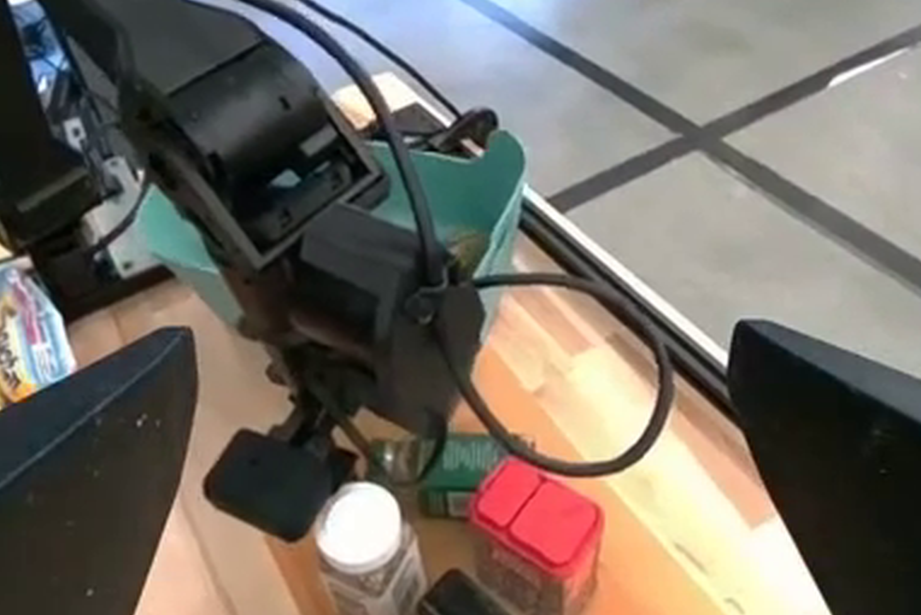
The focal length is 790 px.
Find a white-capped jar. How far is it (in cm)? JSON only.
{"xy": [367, 541], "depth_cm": 39.1}
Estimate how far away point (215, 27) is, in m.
0.338
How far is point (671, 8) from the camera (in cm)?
274.5
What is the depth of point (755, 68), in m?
2.403
